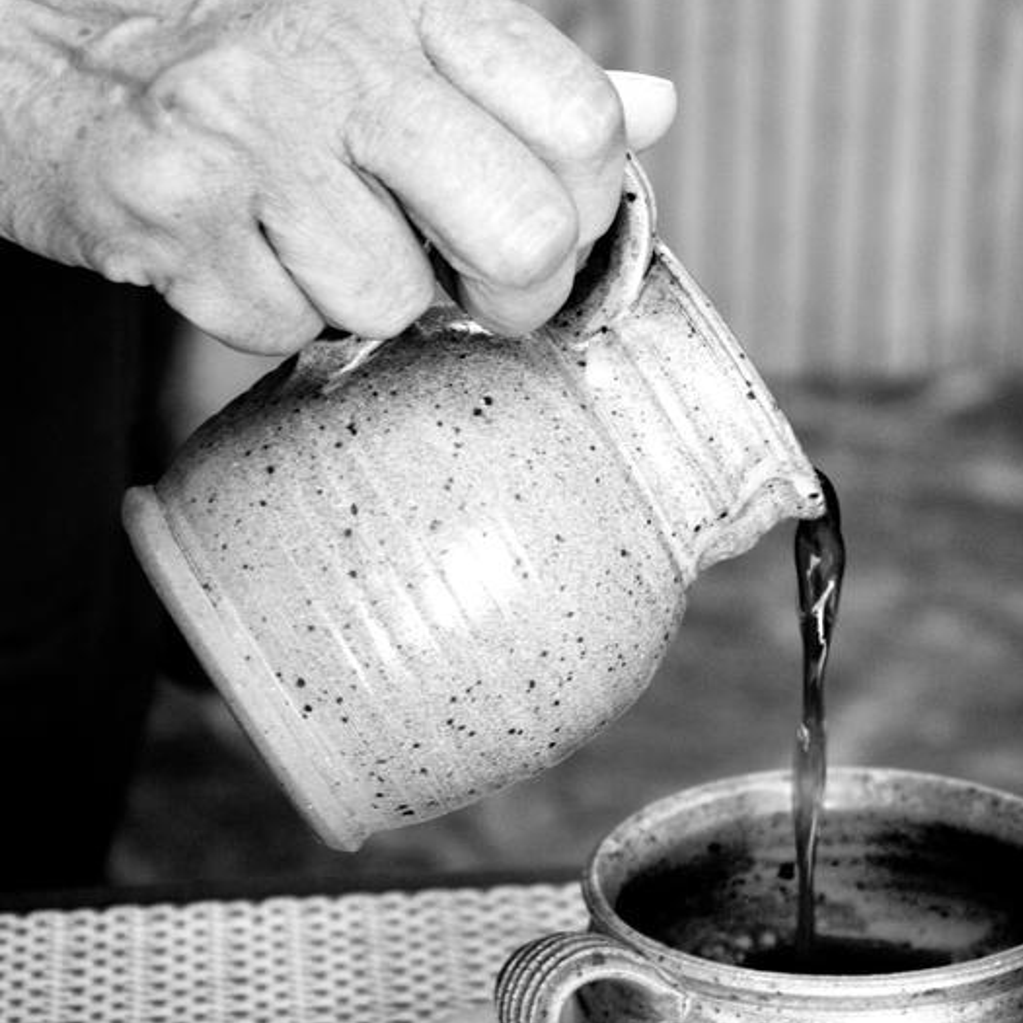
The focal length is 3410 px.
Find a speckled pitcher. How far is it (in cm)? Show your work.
Pixel: (464, 532)
Edge pixels: (219, 684), (745, 357)
Size in pixels = √((745 − 219)² + (684 − 357)²) = 619 px
Physical size ≈ 13.5 cm
Depth = focal length × physical size / size in pixels = 3410 × 13.5 / 619 = 74.4 cm
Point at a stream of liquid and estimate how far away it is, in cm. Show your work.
Pixel: (811, 727)
Edge pixels: (803, 969), (823, 474)
Size in pixels = √((823 − 803)² + (969 − 474)²) = 495 px
Physical size ≈ 11.6 cm
Depth = focal length × physical size / size in pixels = 3410 × 11.6 / 495 = 79.9 cm
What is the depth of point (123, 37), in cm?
73.2
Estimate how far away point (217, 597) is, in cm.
74.6
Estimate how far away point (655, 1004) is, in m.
0.722
